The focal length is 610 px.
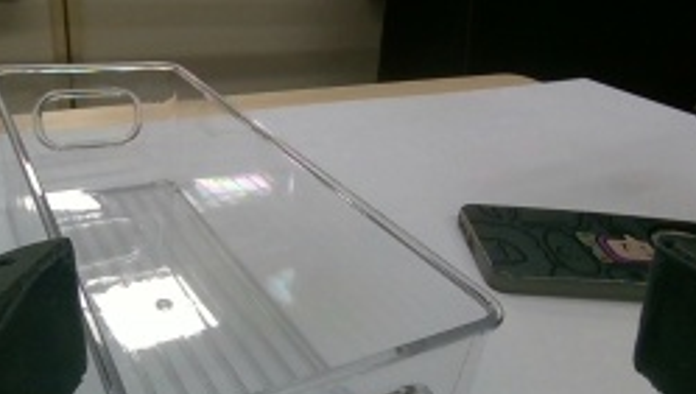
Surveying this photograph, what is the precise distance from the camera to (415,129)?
20.34 inches

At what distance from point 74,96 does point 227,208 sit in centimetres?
10.3

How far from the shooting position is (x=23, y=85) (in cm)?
29.1

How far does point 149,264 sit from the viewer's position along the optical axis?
0.925 ft

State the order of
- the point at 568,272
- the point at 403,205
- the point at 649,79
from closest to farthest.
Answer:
the point at 568,272
the point at 403,205
the point at 649,79

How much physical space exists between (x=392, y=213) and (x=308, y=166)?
0.15 m

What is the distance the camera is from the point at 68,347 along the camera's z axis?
0.08 m

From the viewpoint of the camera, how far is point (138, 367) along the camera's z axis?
0.725ft

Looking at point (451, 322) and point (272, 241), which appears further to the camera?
point (272, 241)

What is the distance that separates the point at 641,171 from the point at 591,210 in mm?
109

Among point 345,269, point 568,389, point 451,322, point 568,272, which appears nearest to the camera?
point 451,322

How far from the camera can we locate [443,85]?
744mm

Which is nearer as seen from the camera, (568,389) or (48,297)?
(48,297)

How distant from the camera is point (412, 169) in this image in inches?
17.08

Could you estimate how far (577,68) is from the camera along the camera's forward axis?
5.147ft

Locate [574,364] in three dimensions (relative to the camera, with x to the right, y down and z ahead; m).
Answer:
(0.094, 0.071, 0.259)

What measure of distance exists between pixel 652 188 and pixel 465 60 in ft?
4.44

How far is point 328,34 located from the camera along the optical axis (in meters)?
2.00

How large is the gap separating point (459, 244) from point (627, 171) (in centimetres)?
21.4

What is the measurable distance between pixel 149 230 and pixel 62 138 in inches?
2.92

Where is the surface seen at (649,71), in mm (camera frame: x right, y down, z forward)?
(674, -281, 1426)

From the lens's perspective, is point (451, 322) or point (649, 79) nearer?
point (451, 322)

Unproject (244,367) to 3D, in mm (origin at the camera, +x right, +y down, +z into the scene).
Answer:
(-40, 66, 228)
